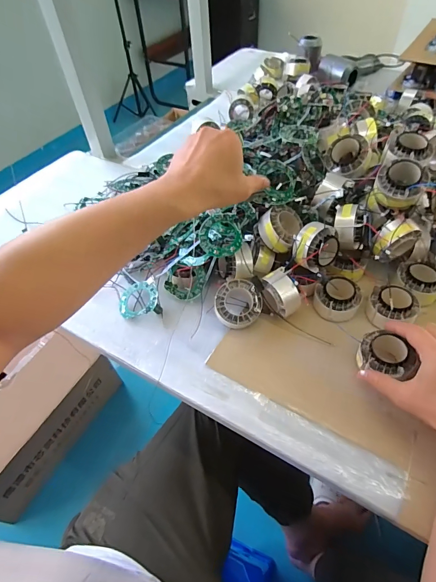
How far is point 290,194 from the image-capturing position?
1.695 feet

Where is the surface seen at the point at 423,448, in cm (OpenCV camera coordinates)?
(23.4, 18.1, 37.7)

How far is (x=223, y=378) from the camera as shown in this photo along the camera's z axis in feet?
1.495

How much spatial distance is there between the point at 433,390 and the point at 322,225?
24.4 centimetres

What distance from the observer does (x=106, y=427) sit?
1.190 m

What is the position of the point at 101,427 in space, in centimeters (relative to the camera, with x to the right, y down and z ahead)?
(-41.1, 48.4, 118.9)

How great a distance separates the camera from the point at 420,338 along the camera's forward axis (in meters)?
0.381

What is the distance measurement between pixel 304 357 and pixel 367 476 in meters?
0.159

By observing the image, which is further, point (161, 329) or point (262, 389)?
point (161, 329)

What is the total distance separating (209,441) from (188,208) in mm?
399

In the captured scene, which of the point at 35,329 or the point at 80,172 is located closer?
the point at 35,329

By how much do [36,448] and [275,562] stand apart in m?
0.749

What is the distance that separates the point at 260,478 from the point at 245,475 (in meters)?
0.035

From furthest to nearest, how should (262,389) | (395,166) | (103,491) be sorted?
(103,491)
(395,166)
(262,389)

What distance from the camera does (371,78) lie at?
113.3cm

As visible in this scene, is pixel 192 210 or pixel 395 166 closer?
pixel 192 210

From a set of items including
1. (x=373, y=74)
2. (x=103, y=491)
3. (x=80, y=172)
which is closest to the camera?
(x=103, y=491)

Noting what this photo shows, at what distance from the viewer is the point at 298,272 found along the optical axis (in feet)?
1.685

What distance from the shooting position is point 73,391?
103.3cm

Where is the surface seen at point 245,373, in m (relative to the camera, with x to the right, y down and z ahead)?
(0.036, 0.113, 0.458)

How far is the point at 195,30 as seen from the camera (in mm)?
976

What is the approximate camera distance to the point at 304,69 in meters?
1.010

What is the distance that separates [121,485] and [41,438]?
578 millimetres
